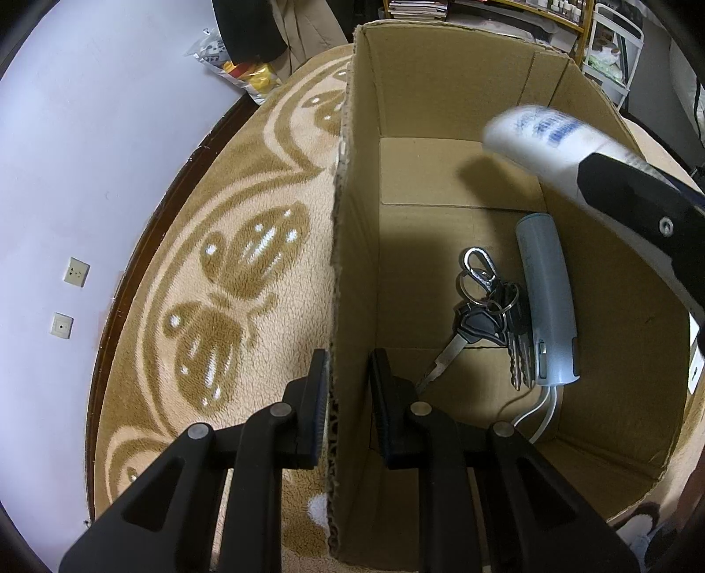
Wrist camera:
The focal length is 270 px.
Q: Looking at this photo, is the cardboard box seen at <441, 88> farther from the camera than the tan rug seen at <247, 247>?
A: no
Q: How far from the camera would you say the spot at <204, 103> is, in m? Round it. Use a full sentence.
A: The camera sees the spot at <204, 103> at a depth of 0.77 m.
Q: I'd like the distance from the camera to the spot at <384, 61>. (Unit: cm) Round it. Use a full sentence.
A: The spot at <384, 61> lies at roughly 13 cm from the camera.
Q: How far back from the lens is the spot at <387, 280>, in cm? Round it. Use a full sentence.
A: The range from the camera to the spot at <387, 280> is 18 cm.
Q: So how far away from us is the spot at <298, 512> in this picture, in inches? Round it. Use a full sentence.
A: The spot at <298, 512> is at a depth of 6 in.
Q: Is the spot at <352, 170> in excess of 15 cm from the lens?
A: no
